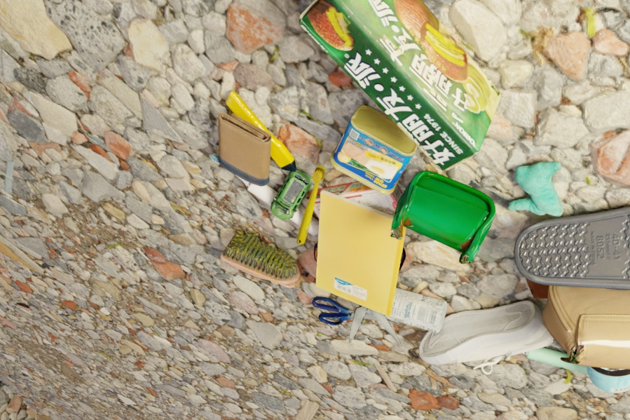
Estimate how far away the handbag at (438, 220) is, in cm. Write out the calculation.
Opposite edges: (398, 200), (486, 235)
Physical span parallel to the image plane ≈ 13.2 cm
Apparent span = sqrt((486 - 398)^2 + (235 - 200)^2) = 95 px
Focal length ≈ 640 px
Depth = focal length * physical span / apparent span = 640 * 13.2 / 95 = 88.9 cm
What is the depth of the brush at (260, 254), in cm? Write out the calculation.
Opposite edges: (229, 242), (299, 280)
Physical span parallel to the image plane ≈ 14.8 cm
Apparent span = sqrt((299 - 229)^2 + (280 - 242)^2) = 80 px
Depth = focal length * physical span / apparent span = 640 * 14.8 / 80 = 118.4 cm
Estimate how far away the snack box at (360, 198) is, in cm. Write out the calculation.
Opposite edges: (315, 202), (396, 199)
Physical span parallel to the image plane ≈ 12.6 cm
Apparent span = sqrt((396 - 315)^2 + (202 - 199)^2) = 81 px
Depth = focal length * physical span / apparent span = 640 * 12.6 / 81 = 99.6 cm
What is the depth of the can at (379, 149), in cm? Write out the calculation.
Opposite edges: (344, 131), (407, 165)
Physical span parallel to the image plane ≈ 9.8 cm
Apparent span = sqrt((407 - 344)^2 + (165 - 131)^2) = 72 px
Depth = focal length * physical span / apparent span = 640 * 9.8 / 72 = 87.1 cm
